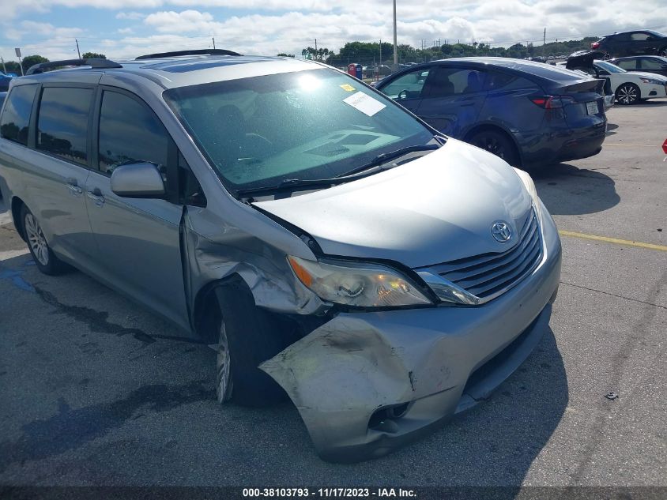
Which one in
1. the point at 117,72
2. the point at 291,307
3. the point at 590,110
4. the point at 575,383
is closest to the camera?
the point at 291,307

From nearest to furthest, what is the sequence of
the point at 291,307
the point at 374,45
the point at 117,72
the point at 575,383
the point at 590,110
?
1. the point at 291,307
2. the point at 575,383
3. the point at 117,72
4. the point at 590,110
5. the point at 374,45

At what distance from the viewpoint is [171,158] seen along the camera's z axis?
328 cm

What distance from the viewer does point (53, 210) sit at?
4.71 meters

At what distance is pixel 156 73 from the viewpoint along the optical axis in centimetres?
371

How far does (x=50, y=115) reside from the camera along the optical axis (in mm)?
4678

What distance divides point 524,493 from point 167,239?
7.24ft

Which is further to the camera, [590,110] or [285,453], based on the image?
[590,110]

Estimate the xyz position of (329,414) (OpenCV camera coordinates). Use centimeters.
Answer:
(-1, 68, 247)

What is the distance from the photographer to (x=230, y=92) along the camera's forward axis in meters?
3.57

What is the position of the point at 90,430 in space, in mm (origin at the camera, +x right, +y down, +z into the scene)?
(-1286, 957, 3144)

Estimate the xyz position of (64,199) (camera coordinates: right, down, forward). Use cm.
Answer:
(-201, -38, 443)

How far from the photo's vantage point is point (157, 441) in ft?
9.85

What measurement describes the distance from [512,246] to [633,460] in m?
1.06

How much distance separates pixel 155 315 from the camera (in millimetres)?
3800

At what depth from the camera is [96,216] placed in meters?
4.03

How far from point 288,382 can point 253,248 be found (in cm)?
65

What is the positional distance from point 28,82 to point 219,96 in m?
2.63

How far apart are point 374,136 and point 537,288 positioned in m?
1.46

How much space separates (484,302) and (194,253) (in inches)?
59.4

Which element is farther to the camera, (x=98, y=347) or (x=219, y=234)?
(x=98, y=347)

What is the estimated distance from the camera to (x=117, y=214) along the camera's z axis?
377 cm
